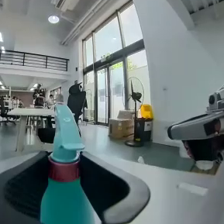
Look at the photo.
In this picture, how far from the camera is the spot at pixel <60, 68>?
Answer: 546 centimeters.
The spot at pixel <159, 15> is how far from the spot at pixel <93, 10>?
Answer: Straight line: 275 centimeters.
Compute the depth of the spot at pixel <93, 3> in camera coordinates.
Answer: It's about 366 centimeters away.
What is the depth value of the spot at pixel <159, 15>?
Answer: Looks like 244 centimeters.
